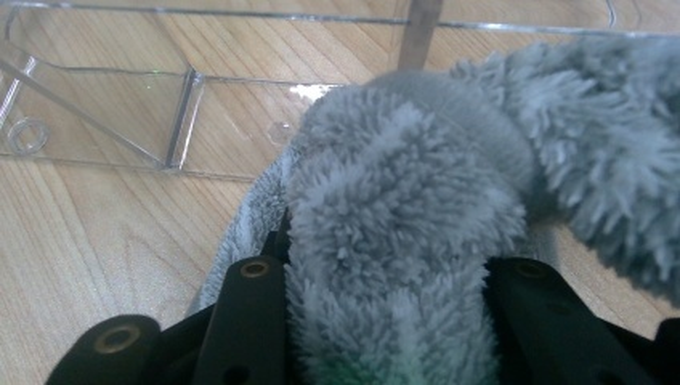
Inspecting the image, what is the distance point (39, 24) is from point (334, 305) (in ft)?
0.617

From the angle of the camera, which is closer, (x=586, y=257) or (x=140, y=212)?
(x=586, y=257)

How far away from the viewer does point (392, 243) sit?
2.79 inches

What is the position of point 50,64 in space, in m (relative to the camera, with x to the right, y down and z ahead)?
(-0.125, -0.055, 0.149)

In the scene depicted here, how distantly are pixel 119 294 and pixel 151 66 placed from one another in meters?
0.093

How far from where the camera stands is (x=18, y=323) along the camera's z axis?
0.384ft

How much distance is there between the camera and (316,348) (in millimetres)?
66

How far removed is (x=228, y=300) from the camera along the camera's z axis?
64 mm

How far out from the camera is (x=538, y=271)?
7.1 cm

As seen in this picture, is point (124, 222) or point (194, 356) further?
point (124, 222)

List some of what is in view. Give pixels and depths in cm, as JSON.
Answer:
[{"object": "fluffy grey cloth", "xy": [400, 161], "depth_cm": 7.2}]

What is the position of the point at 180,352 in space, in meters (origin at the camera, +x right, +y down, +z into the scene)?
(-0.029, 0.030, 0.064)

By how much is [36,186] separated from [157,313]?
72 mm

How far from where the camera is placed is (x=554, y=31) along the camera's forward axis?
142 mm

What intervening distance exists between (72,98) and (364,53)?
12.3 cm

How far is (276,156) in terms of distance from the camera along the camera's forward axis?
0.430 ft

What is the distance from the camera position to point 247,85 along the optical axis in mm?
141
